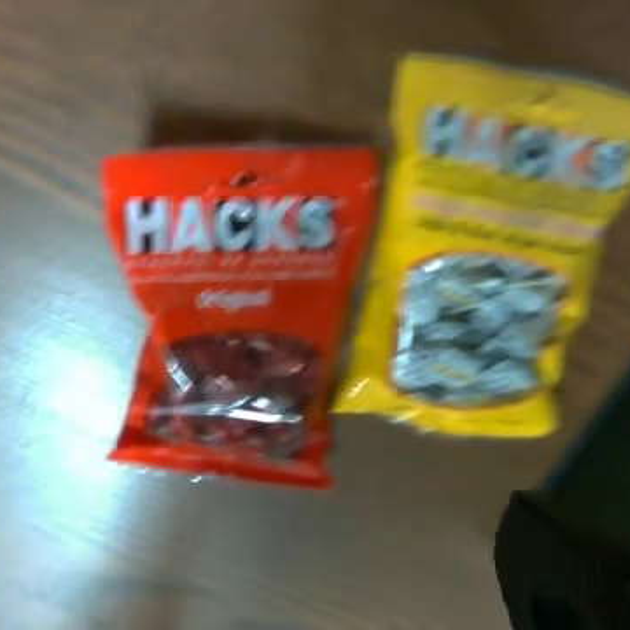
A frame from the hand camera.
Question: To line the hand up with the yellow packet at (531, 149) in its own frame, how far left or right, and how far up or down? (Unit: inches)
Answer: Right: 4.9 inches, up: 1.2 inches.

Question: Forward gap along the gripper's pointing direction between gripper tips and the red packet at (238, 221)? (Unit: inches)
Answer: 6.4 inches.

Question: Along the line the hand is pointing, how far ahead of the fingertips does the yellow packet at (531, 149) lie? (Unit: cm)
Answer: 17.2 centimetres.

